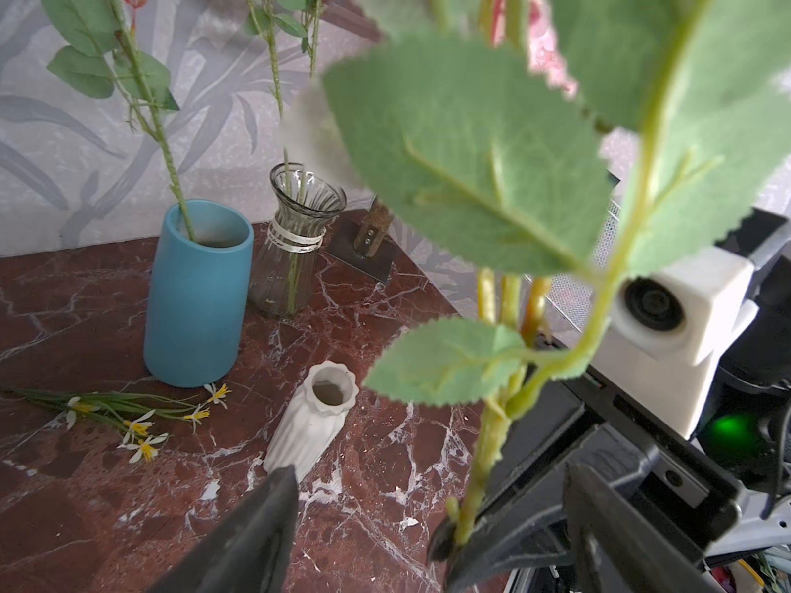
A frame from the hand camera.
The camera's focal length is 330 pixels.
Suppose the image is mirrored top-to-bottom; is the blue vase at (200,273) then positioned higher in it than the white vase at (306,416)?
No
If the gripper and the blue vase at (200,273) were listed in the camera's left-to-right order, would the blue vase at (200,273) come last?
No
